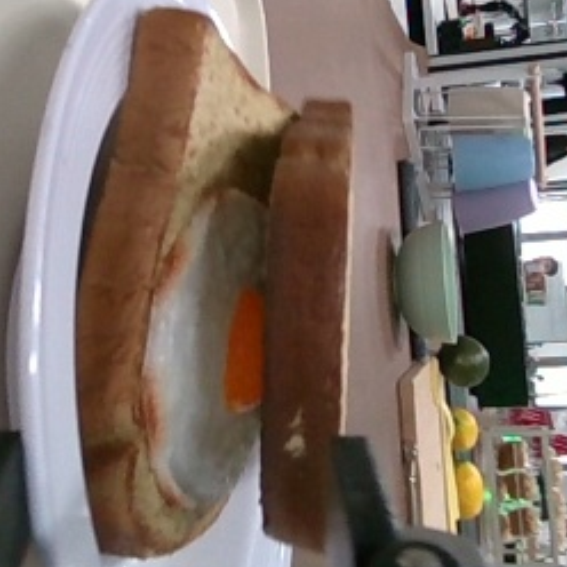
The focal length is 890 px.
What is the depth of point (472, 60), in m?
1.344
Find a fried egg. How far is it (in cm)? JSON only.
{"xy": [206, 330], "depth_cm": 22.5}
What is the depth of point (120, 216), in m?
0.215
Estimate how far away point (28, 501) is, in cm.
15.5
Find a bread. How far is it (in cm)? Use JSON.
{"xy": [307, 261], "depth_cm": 20.8}
